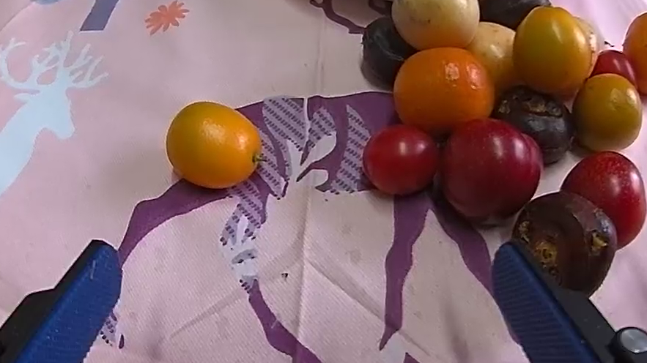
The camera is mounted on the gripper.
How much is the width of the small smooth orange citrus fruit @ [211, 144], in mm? 40 mm.
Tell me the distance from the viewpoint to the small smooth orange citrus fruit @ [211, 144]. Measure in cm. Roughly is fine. 18 cm.
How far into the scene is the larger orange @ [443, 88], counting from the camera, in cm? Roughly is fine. 17 cm.
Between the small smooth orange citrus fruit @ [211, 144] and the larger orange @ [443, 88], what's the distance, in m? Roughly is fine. 0.10 m.
